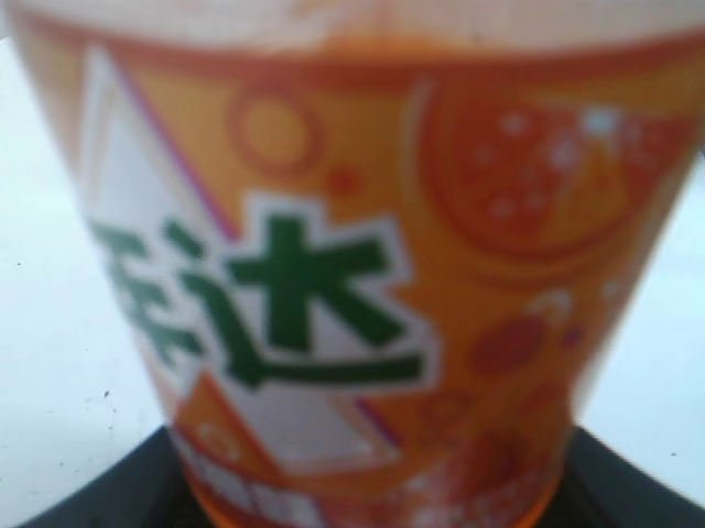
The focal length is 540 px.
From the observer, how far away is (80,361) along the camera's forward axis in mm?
203

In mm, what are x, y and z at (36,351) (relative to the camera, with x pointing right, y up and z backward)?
(-118, -40, -205)

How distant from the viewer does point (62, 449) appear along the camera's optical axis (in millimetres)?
177

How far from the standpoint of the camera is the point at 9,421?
0.182 meters

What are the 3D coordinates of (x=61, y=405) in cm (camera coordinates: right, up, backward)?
(-10.0, -5.5, -18.8)

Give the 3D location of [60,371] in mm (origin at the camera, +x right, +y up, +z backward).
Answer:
(-106, -46, -199)

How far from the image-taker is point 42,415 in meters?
0.185

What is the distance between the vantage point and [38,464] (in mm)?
172

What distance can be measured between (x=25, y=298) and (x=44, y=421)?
6.5 cm

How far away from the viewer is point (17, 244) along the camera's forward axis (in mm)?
249

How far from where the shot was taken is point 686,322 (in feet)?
0.732

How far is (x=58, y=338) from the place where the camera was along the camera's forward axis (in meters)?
0.210

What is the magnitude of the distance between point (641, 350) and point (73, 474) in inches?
8.11

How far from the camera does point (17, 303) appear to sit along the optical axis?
22.3cm
